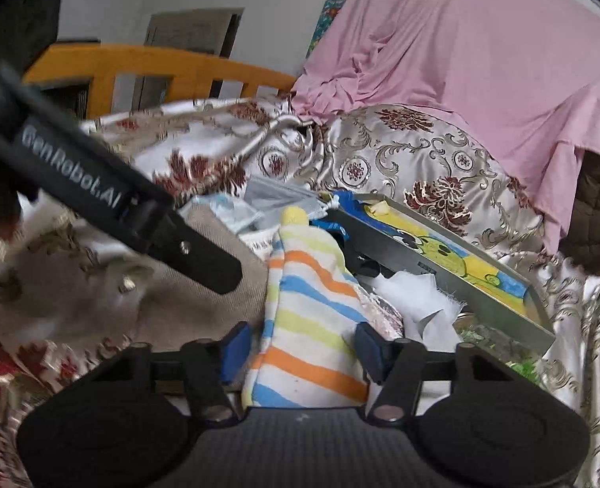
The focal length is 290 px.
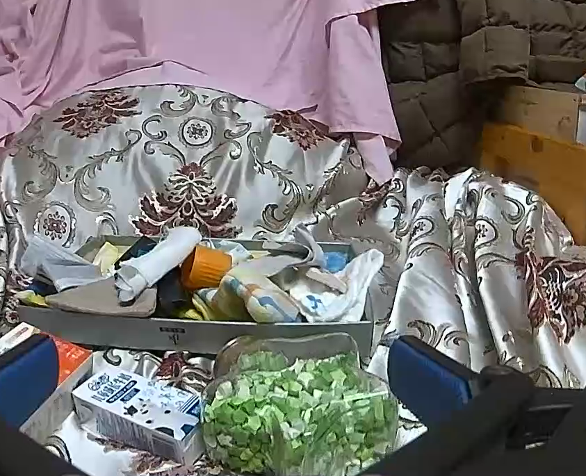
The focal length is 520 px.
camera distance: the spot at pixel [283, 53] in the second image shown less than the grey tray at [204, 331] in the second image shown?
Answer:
no
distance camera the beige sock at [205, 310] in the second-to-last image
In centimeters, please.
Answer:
roughly 16.0 cm
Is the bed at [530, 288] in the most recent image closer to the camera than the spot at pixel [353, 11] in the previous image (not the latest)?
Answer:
yes
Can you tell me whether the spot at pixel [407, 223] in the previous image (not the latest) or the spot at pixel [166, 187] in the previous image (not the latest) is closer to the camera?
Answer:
the spot at pixel [166, 187] in the previous image (not the latest)
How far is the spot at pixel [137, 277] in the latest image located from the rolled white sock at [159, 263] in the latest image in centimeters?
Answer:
roughly 2.8 cm
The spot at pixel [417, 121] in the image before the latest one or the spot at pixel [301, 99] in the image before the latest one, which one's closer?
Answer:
the spot at pixel [417, 121] in the image before the latest one
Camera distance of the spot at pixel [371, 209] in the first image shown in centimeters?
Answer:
roughly 53.0 cm
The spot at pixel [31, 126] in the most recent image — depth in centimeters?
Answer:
roughly 88.3 cm
